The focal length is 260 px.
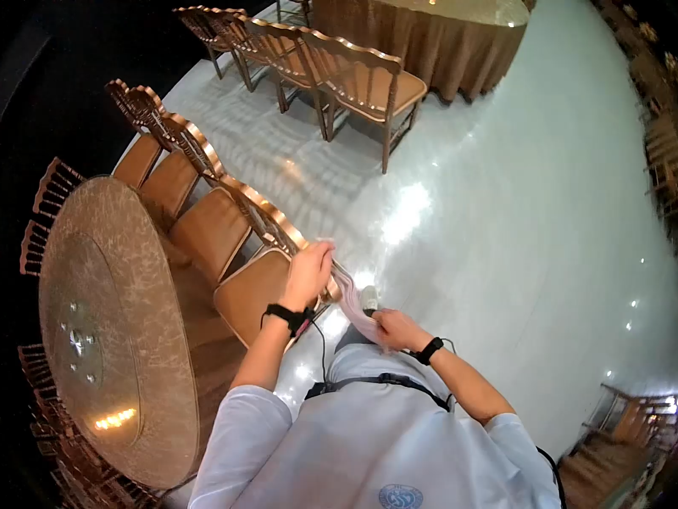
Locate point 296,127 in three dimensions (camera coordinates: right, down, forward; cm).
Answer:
(-28.5, -82.2, 154.8)

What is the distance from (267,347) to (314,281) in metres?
0.143

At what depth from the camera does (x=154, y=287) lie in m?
0.702

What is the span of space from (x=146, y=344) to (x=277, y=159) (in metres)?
1.257

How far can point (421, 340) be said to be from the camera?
0.481 meters

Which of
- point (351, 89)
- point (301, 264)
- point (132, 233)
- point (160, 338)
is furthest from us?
point (351, 89)

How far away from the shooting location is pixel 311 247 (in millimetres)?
482

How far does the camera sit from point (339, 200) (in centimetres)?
149.7

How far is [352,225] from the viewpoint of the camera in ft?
4.852

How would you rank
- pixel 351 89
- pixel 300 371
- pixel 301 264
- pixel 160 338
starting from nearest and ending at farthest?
pixel 301 264 < pixel 160 338 < pixel 351 89 < pixel 300 371

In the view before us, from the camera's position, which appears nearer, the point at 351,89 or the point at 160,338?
the point at 160,338

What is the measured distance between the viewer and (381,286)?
1.464 meters

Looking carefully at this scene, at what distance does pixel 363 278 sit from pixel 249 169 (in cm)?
96.4

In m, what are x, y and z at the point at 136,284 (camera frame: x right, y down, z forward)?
(-0.719, 0.112, 0.715)

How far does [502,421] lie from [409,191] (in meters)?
1.393

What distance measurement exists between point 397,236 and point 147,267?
4.119ft

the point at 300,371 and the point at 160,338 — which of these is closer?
the point at 160,338

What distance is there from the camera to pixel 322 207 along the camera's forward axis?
4.978 ft

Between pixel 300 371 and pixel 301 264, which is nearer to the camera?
pixel 301 264

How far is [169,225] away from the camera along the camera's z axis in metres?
1.107

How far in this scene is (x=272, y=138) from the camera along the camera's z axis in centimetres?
152.9

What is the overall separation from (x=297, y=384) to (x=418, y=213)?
1.209m

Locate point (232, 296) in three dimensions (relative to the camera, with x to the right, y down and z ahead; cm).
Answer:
(-43.2, 17.3, 99.4)
